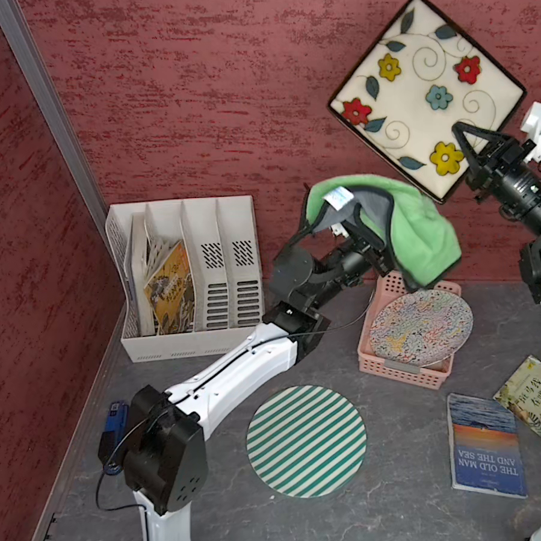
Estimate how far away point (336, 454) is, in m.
0.912
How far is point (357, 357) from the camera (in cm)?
99.9
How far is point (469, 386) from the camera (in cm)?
102.8
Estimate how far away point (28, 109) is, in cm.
83.5
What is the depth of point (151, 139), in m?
0.947
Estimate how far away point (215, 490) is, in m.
0.868
